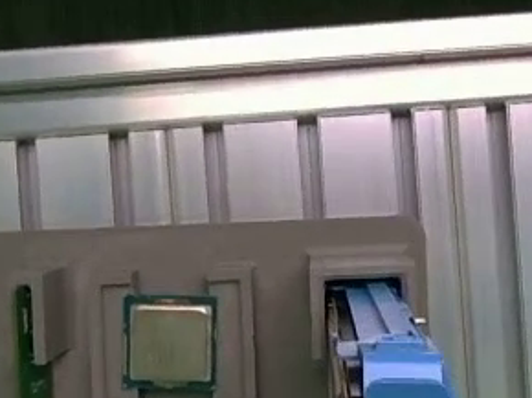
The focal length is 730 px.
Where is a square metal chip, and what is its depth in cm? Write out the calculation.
Pixel: (169, 331)
Edges: (169, 296), (169, 387)
Size in the image = 387 - 296 = 91 px
Physical size ≈ 3.6 cm
Depth = focal length · physical size / size in the image = 730 · 3.6 / 91 = 28.9 cm
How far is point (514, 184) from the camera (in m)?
0.30
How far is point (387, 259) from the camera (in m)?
0.28
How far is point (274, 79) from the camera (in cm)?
30.7
